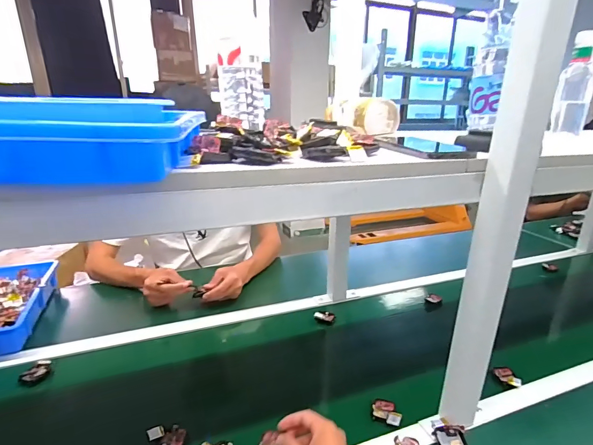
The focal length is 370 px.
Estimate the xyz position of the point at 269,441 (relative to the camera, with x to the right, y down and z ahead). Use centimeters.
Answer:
(-3.6, 29.5, 48.3)

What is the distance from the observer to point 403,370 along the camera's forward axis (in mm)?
955

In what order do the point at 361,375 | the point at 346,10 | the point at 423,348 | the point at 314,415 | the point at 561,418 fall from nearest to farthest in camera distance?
the point at 314,415 → the point at 561,418 → the point at 346,10 → the point at 423,348 → the point at 361,375

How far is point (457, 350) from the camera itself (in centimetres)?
53.0

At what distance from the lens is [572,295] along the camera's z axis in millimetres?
1250

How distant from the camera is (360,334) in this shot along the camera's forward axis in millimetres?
1003

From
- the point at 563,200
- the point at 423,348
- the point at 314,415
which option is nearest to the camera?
the point at 314,415

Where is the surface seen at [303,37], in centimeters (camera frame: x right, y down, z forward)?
(5.3, -114.8, 246.1)

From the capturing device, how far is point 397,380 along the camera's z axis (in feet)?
3.178

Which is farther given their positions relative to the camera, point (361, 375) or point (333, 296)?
point (361, 375)

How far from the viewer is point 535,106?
1.338 ft

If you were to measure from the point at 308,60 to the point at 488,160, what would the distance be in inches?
89.10

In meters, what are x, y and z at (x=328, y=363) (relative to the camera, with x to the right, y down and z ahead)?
(0.095, 0.410, 1.052)

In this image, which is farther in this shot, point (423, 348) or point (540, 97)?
point (423, 348)

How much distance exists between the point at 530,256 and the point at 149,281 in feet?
4.346

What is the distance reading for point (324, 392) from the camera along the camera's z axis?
105.8 cm

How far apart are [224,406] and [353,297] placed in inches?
24.84

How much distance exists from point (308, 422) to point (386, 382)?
23.29 inches

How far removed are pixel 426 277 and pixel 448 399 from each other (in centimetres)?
30.3

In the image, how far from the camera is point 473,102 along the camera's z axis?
56.8 cm

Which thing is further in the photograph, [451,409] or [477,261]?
[451,409]

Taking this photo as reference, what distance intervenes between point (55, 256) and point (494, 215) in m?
2.482

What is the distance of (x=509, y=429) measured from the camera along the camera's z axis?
531mm
